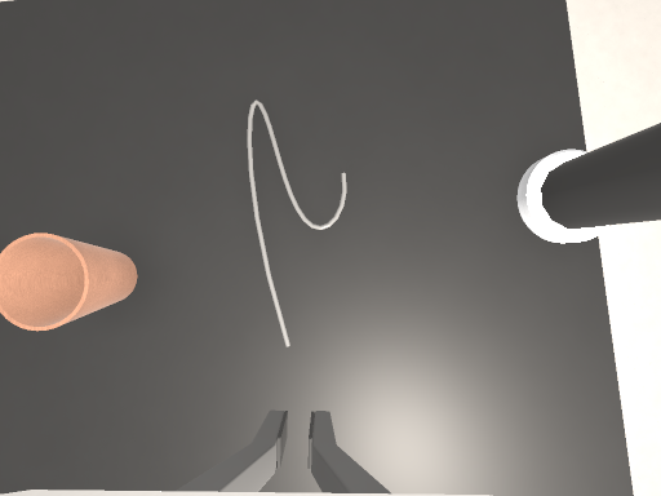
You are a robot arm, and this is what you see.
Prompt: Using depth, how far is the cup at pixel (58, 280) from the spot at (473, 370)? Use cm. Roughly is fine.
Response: ~40 cm

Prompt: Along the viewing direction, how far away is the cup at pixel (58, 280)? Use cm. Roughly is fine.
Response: ~33 cm

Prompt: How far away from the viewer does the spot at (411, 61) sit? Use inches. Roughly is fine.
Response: ~15 in

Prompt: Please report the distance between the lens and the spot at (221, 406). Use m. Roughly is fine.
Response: ~0.36 m

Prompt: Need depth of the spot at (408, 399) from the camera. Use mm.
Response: ~360 mm

